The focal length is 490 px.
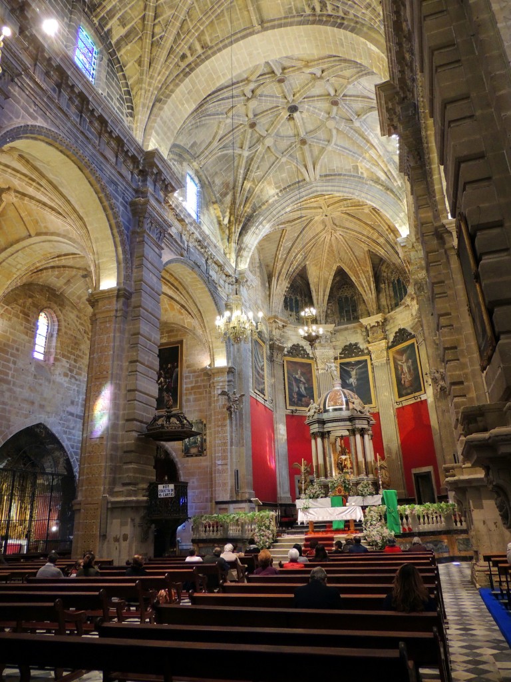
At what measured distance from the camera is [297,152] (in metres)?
20.3

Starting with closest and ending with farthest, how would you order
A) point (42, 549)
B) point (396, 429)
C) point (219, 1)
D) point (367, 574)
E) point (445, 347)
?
point (367, 574), point (445, 347), point (219, 1), point (42, 549), point (396, 429)

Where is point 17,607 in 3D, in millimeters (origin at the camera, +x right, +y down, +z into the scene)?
(-1760, 1966, 3648)

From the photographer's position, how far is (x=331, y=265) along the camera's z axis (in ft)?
89.5

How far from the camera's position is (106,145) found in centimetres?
1206

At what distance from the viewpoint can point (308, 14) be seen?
13422 mm

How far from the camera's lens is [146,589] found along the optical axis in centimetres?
530

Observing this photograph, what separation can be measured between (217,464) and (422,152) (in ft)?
40.9

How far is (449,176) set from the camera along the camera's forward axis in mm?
5320

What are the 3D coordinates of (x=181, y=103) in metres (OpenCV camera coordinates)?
(-2.18, -7.02, 14.60)

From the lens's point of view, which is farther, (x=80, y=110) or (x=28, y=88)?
(x=80, y=110)

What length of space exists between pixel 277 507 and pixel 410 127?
53.2ft

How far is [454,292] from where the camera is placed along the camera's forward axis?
8.97 metres

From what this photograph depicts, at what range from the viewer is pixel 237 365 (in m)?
19.3

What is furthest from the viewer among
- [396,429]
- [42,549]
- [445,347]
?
[396,429]

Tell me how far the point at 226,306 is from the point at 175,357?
10.7 feet

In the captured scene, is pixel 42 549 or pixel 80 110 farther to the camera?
pixel 42 549

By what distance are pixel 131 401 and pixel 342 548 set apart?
5.61 m

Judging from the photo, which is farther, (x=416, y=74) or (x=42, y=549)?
(x=42, y=549)

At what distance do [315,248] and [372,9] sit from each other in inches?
601

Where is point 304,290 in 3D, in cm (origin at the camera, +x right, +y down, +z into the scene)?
(279, -290, 2811)

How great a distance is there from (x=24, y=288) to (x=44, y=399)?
3917 millimetres

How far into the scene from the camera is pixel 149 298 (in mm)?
12453
